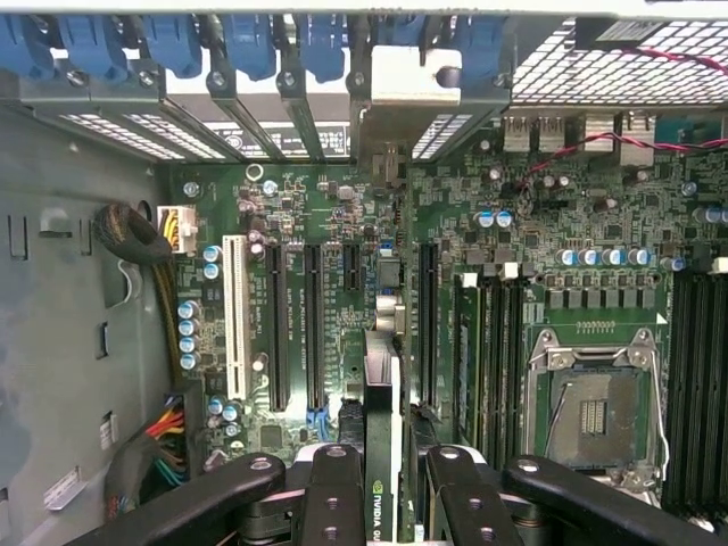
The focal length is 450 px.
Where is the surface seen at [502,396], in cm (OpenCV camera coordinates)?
(7.8, 6.6, 25.0)

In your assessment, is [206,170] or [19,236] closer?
[19,236]

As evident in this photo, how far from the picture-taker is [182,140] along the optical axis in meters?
0.18

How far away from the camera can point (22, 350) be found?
140 millimetres

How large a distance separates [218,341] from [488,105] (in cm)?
18.3

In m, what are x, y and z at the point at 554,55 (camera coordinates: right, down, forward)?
(0.064, -0.075, 0.148)

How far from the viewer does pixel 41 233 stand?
5.87 inches

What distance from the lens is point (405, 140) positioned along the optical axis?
18.3cm

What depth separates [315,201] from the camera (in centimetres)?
24.1

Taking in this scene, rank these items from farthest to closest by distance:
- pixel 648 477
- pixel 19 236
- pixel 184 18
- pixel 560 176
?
1. pixel 648 477
2. pixel 560 176
3. pixel 19 236
4. pixel 184 18

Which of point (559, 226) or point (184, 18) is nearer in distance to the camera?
point (184, 18)

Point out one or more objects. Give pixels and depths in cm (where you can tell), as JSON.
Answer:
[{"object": "gpu", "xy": [381, 388]}, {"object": "bare processor socket", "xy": [590, 408], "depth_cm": 25.3}, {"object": "green main board", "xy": [341, 217], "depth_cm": 24.2}, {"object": "blue clips", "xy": [249, 40], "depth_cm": 11.5}]

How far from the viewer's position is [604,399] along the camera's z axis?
25.2 centimetres

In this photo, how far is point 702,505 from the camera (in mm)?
256

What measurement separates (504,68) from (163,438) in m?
0.21

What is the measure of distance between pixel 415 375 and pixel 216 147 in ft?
0.51

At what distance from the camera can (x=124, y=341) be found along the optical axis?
20.2 cm

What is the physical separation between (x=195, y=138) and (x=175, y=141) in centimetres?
1.0
